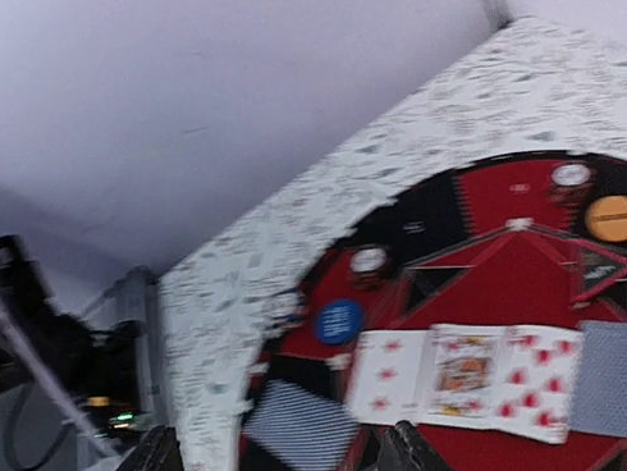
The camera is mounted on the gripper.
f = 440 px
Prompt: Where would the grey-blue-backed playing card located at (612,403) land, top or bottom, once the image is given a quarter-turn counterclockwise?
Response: top

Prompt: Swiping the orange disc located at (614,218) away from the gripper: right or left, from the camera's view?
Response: right

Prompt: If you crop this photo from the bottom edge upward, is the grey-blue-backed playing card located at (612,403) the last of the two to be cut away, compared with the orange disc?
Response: no

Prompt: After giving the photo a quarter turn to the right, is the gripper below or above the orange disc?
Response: above

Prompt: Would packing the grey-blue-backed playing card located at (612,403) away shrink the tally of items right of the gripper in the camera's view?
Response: yes

